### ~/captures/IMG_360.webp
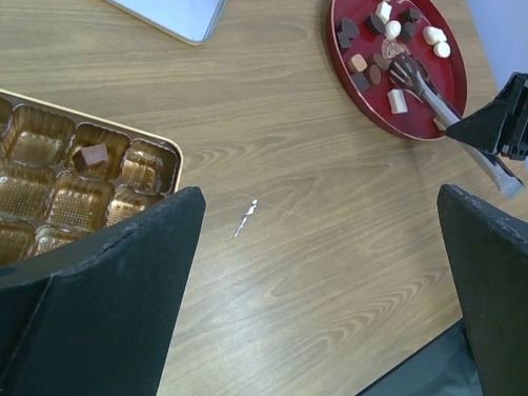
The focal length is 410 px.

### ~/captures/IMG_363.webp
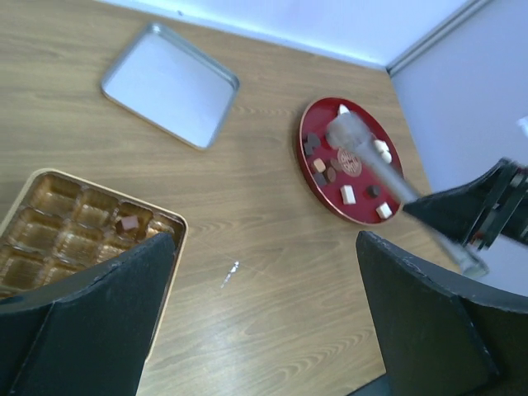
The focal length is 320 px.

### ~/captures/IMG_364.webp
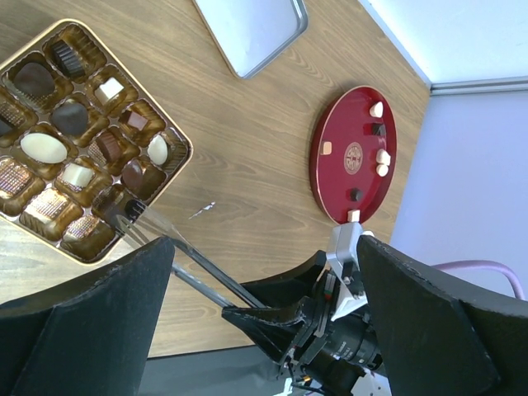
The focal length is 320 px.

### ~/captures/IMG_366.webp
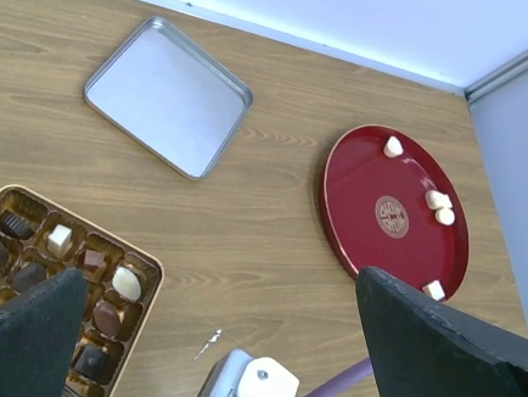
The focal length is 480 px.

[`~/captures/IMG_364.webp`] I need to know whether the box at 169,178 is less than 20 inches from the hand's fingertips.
yes
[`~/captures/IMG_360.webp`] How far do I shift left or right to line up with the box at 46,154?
Looks like 9.0 inches left.
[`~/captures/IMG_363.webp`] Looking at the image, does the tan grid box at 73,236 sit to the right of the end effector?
no
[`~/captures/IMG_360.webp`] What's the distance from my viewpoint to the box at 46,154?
Roughly 13.4 inches.
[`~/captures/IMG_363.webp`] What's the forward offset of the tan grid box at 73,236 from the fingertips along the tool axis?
Something like 5.1 inches.
